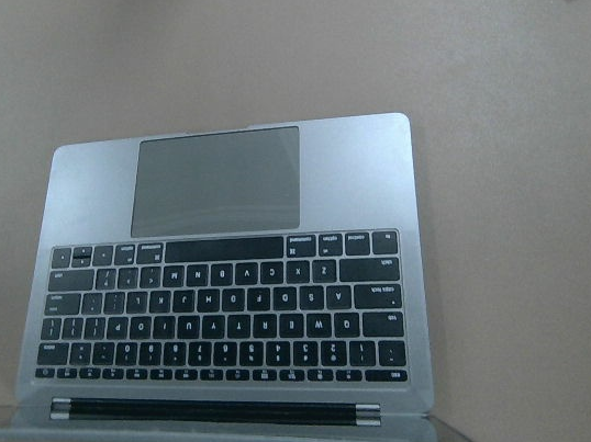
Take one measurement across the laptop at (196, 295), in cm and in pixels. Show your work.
True size ≈ 30.5 cm
Edges: (29, 310), (422, 275)
Apparent size = √((422 - 29)² + (310 - 275)²) = 395 px
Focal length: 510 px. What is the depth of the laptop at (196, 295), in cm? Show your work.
Distance = focal length × true size / apparent size = 510 × 30.5 / 395 = 39.4 cm
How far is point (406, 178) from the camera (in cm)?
37.4
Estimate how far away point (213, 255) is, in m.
0.385
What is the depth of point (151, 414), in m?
0.356
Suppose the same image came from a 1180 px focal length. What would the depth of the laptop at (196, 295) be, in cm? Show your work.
Distance = focal length × true size / apparent size = 1180 × 30.5 / 395 = 91.1 cm
